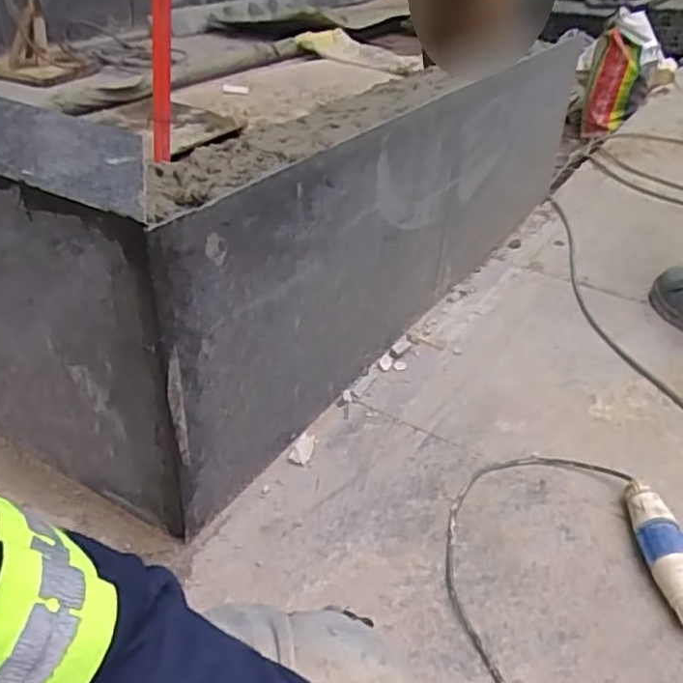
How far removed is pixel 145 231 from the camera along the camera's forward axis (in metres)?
0.575

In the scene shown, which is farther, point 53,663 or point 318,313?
point 318,313

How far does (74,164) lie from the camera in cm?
68.1

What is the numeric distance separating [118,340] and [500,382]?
2.172 feet

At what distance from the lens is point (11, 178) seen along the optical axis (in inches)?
25.41

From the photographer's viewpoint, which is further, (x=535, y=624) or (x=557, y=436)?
(x=557, y=436)

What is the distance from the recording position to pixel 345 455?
93.6 cm

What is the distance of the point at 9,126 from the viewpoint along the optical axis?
0.791 meters

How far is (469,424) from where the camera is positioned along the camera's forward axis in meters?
0.999

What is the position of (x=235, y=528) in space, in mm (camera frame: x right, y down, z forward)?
(-131, 231, 820)

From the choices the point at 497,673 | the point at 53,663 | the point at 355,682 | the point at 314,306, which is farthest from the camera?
the point at 314,306

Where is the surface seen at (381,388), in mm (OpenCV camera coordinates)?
(63, 76, 1061)

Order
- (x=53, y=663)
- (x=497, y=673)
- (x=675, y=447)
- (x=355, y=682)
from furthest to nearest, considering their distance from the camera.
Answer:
(x=675, y=447) > (x=497, y=673) > (x=355, y=682) > (x=53, y=663)

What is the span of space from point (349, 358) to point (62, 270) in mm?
477

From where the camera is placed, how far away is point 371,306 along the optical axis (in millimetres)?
1031

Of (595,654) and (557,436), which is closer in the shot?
(595,654)

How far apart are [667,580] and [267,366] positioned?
1.718 feet

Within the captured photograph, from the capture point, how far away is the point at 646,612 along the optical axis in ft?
2.450

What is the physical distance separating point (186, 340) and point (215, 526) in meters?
0.270

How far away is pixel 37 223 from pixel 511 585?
644 mm

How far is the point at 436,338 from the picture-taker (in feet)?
3.967

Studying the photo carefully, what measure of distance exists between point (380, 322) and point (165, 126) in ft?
3.992

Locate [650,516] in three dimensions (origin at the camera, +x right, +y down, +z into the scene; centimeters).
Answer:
(38.3, 21.7, 81.7)
